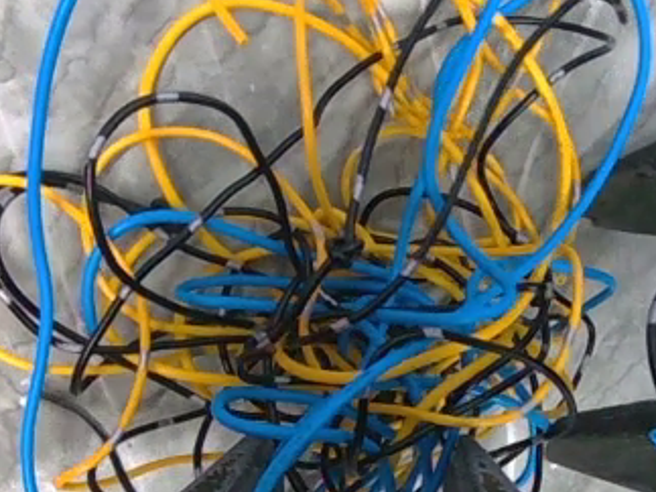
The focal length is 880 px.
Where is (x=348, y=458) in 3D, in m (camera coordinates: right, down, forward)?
(0.003, 0.035, 0.142)

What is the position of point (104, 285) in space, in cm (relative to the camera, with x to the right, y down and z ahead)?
(-3.8, 0.7, 15.3)

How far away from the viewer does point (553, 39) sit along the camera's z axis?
0.176 m

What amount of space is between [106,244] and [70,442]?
0.039 m

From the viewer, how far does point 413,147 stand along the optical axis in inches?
6.69

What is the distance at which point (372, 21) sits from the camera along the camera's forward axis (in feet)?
0.527

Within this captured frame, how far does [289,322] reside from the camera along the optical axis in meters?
0.145

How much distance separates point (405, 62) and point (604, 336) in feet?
0.272

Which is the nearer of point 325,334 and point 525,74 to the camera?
point 325,334

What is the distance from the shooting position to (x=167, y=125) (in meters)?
0.153

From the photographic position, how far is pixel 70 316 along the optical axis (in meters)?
0.154

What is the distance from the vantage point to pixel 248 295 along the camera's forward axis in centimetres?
15.2

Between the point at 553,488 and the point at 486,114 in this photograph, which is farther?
the point at 553,488

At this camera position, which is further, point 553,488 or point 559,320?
point 553,488

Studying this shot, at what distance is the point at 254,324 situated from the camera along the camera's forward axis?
151mm

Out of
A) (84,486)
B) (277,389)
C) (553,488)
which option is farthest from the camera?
(553,488)

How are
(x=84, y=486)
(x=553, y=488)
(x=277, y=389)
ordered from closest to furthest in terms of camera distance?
(x=277, y=389)
(x=84, y=486)
(x=553, y=488)

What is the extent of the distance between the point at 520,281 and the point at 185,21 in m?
0.070

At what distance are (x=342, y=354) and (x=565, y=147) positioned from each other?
5.8cm

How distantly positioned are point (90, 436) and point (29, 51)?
0.066 m

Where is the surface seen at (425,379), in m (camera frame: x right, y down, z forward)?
(0.016, 0.022, 0.144)

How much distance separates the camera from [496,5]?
0.147 metres
